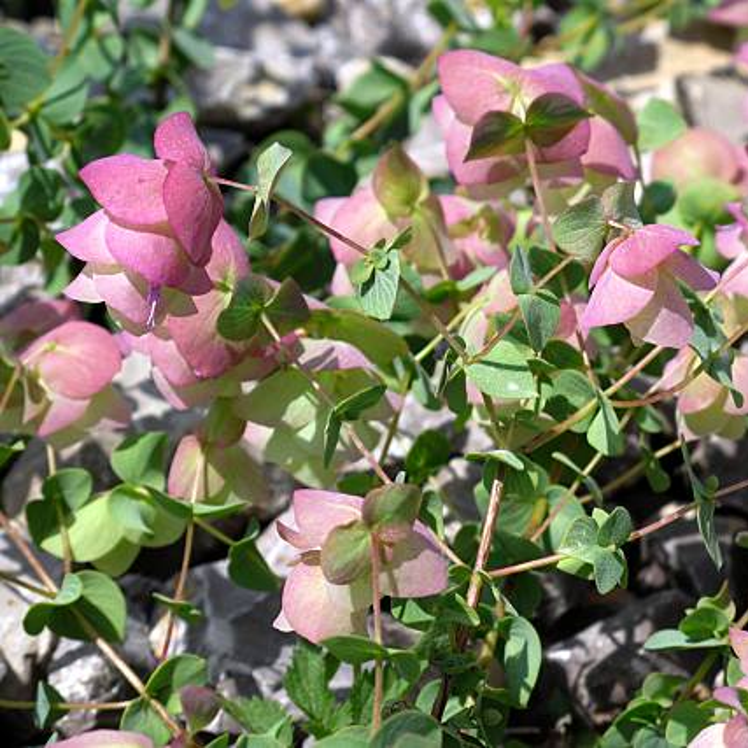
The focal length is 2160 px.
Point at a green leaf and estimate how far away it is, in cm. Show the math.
Pixel: (358, 335)
Opposite edges: (310, 314), (405, 354)
Size in pixels = sqrt((405 - 310)^2 + (354 - 314)^2) = 103 px
Physical size ≈ 1.6 cm
Depth = focal length * physical size / size in pixels = 2160 * 1.6 / 103 = 33.6 cm
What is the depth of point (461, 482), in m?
0.390
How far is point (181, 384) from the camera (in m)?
0.333
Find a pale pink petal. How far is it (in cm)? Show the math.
Pixel: (191, 211)
Opposite edges: (181, 163), (204, 263)
Size in pixels = sqrt((204 - 181)^2 + (263 - 163)^2) = 103 px
Physical size ≈ 1.4 cm
Depth = focal length * physical size / size in pixels = 2160 * 1.4 / 103 = 29.4 cm
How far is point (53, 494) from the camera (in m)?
0.353
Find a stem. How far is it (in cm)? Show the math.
Pixel: (186, 552)
Opposite edges: (163, 659), (204, 452)
Size in pixels = sqrt((204 - 163)^2 + (659 - 452)^2) = 211 px
Physical size ≈ 3.4 cm
Depth = focal length * physical size / size in pixels = 2160 * 3.4 / 211 = 34.8 cm
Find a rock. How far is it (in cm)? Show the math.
Pixel: (613, 657)
Opposite edges: (535, 699), (687, 596)
Size in pixels = sqrt((687 - 535)^2 + (699 - 596)^2) = 184 px
Physical size ≈ 3.2 cm
Depth = focal length * physical size / size in pixels = 2160 * 3.2 / 184 = 37.6 cm
